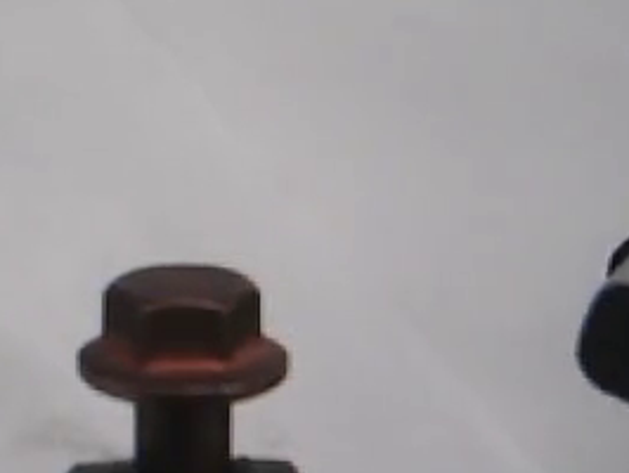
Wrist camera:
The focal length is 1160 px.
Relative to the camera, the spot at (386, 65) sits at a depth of 613 mm.
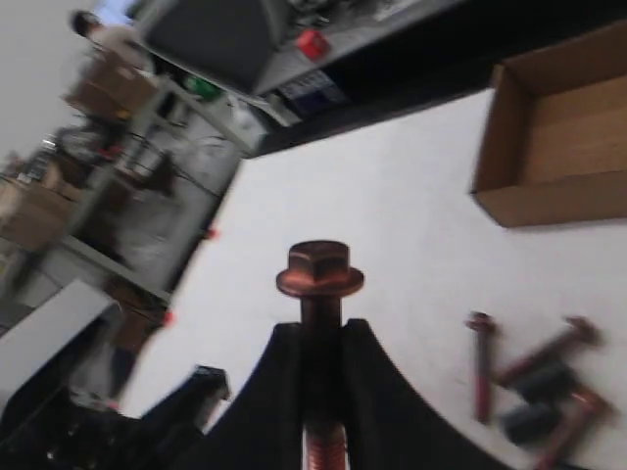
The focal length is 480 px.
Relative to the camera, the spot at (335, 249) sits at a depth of 102 mm.
